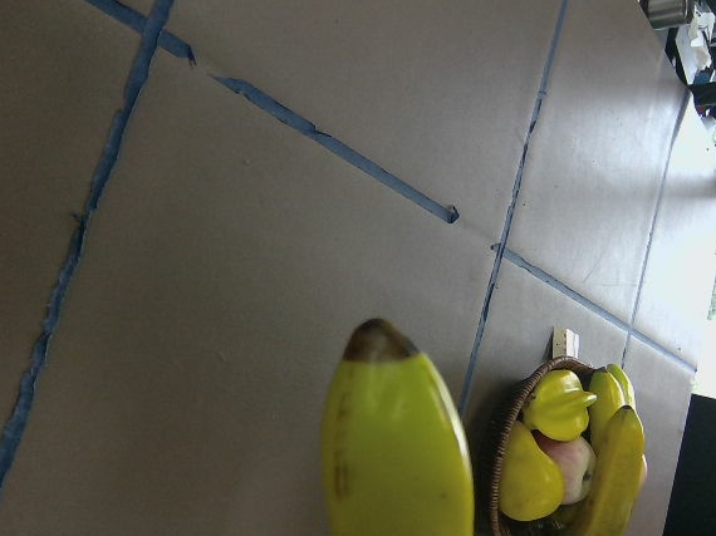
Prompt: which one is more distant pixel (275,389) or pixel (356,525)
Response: pixel (275,389)

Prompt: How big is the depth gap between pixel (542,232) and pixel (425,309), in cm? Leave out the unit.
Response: 13.7

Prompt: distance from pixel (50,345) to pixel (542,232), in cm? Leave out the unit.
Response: 51.5

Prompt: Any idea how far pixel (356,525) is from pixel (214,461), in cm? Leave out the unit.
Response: 27.3

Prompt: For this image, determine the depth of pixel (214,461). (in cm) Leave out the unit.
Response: 37.7

